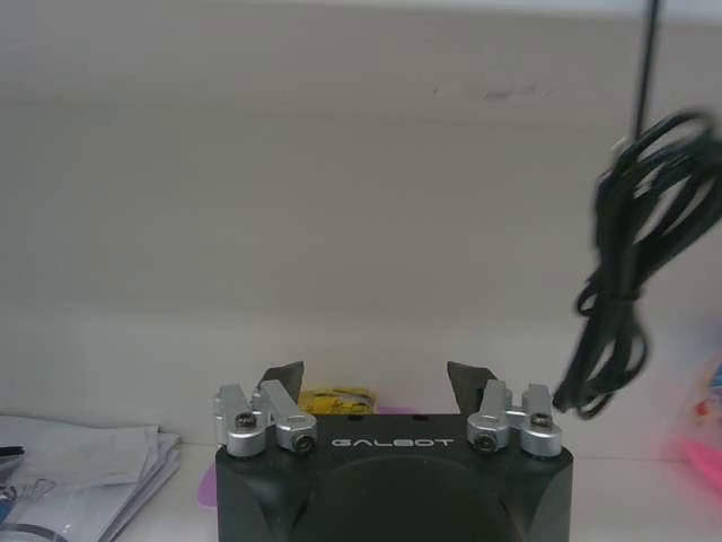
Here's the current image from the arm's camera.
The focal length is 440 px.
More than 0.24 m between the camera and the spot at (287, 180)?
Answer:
yep
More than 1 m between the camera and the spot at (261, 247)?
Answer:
nope
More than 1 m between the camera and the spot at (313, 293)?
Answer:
nope
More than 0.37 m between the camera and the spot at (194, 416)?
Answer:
yep
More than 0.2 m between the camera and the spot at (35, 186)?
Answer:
yep
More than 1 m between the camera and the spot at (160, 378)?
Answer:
nope
